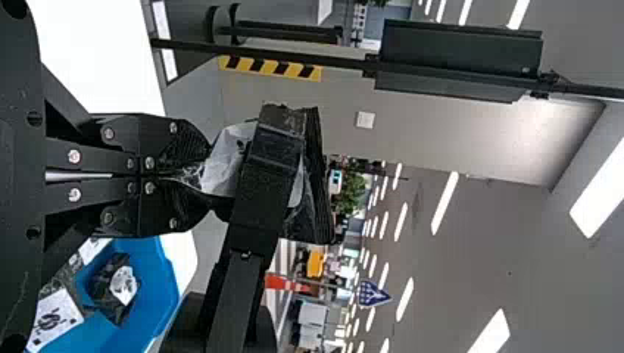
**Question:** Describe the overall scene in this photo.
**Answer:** A black robotic gripper reaches across a large indoor space that looks like an office or lab, seen turned on its side. The gripper is by a crinkly, shiny item with pale and dark parts, and a blue container is in the lower left. Rows of bright ceiling lights, some greenery and colourful objects are visible in the background.

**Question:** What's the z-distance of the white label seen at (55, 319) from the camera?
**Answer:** 38cm

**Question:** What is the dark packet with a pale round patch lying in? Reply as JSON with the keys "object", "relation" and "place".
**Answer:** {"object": "dark packet with a pale round patch", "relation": "in", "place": "blue container"}

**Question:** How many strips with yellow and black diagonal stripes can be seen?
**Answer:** Just one

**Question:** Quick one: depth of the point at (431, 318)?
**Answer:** 439cm

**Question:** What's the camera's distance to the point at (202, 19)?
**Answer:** 208cm

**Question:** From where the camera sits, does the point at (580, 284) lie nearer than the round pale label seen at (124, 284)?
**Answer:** nope

